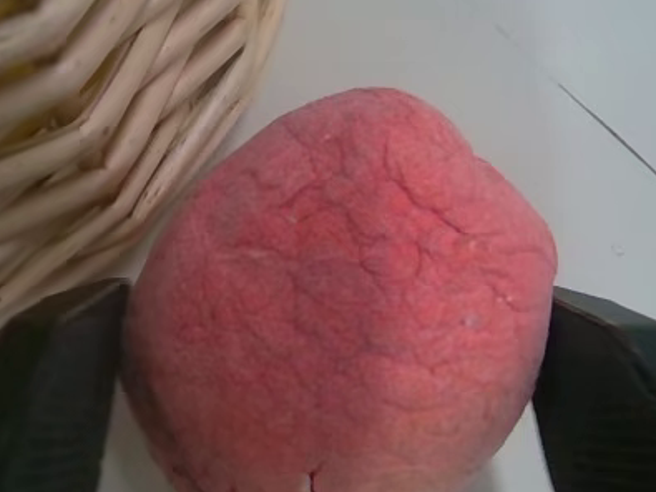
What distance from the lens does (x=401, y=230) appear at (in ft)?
0.25

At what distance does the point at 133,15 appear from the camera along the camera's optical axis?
81 millimetres

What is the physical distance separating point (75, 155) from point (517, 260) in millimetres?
57

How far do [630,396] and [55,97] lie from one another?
0.07 m

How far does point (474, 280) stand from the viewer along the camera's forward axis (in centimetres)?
7.7

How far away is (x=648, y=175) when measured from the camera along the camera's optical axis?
151mm

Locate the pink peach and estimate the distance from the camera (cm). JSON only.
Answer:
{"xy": [342, 318], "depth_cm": 7.4}

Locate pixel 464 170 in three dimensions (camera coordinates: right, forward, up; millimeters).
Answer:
(16, 81, 9)

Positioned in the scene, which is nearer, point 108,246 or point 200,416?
point 200,416

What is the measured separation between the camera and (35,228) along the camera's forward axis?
9.1 cm

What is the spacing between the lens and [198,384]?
77mm

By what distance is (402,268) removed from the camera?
0.07 meters

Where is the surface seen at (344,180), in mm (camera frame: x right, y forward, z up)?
(2, 78, 8)

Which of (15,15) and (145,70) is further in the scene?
(145,70)

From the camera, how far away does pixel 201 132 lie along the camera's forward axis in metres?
0.11
